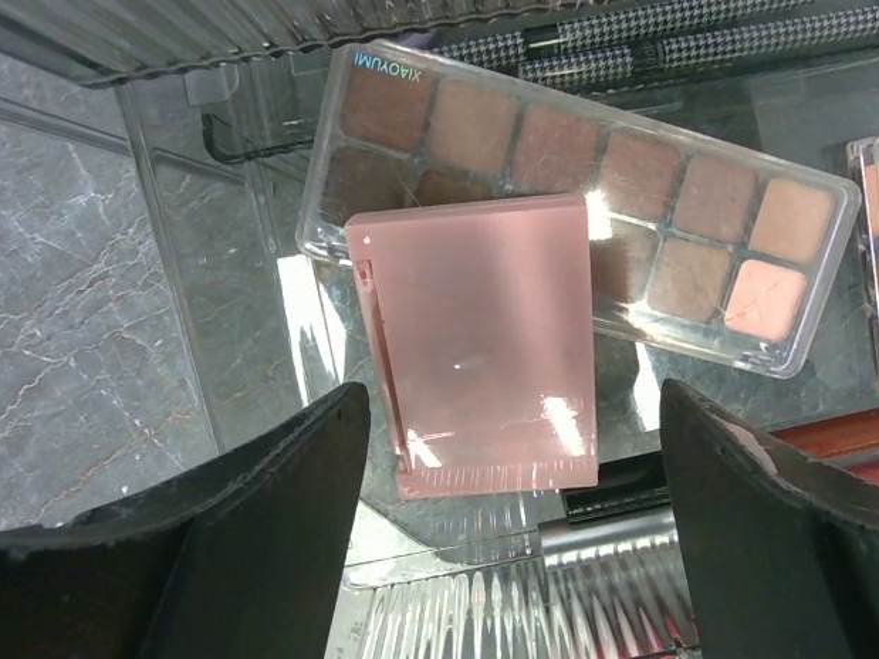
If the gripper is at the image centre, which way, left or right, must it move in the image to reach the eyeshadow palette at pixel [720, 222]?
right
For the eyeshadow palette to be deleted by the crop, which half of the frame should be trimmed off, right or left?
right
